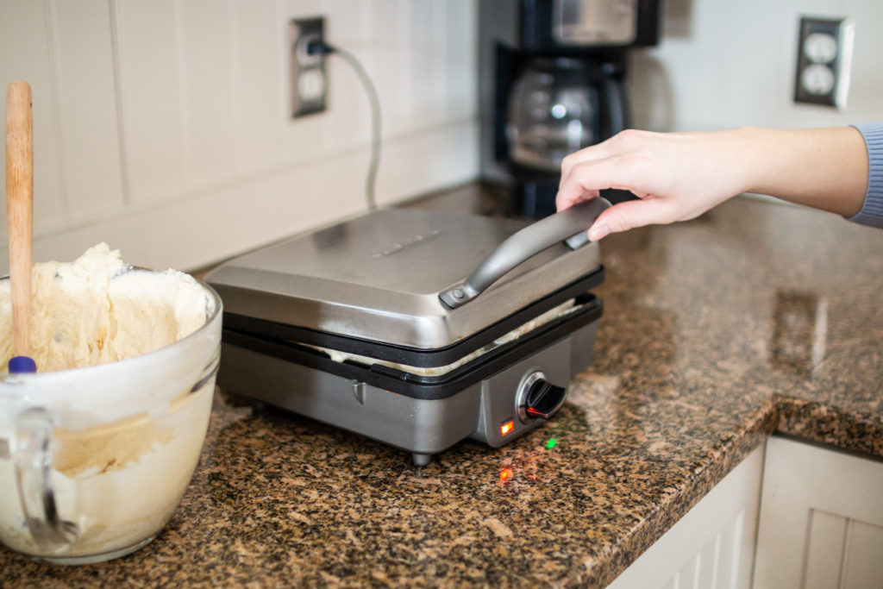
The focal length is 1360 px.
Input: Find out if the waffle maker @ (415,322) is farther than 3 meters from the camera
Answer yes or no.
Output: no
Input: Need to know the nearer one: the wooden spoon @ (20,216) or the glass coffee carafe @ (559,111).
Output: the wooden spoon
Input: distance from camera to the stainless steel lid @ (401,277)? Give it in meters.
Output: ~1.20 meters
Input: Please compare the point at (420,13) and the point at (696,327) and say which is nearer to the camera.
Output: the point at (696,327)
